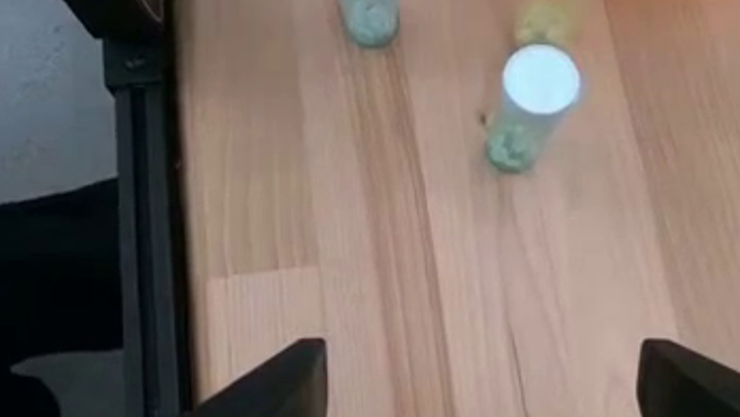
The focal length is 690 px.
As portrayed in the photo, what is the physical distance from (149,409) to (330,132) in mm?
134

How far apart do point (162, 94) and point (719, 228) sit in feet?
0.808

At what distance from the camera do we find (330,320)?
27.9cm

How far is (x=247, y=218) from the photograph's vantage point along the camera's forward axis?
294mm

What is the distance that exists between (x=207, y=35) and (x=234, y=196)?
78 mm

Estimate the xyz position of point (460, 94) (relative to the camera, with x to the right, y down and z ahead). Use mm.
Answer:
(41, -50, 306)

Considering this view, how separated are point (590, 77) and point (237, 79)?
6.19 inches

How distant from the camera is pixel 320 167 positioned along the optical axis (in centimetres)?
29.9

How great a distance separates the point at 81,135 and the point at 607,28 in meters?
1.020

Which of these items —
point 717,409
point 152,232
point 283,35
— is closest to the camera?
point 717,409

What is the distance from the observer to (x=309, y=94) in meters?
0.309

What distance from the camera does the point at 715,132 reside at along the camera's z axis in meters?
0.295

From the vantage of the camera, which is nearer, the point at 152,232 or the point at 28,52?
the point at 152,232

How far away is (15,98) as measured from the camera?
3.882 feet

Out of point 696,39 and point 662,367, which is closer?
point 662,367

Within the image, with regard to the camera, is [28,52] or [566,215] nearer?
[566,215]

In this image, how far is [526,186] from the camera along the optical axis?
0.291 metres

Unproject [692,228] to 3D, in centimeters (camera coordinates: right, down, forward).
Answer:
(13.8, 0.8, 28.2)

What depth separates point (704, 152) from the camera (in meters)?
0.292

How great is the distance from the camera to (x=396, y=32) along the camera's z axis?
316 mm

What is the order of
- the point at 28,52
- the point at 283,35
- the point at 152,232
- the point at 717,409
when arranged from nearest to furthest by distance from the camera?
1. the point at 717,409
2. the point at 152,232
3. the point at 283,35
4. the point at 28,52

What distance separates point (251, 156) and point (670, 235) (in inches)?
7.17

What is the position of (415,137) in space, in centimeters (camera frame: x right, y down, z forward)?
(2.1, -3.1, 30.1)
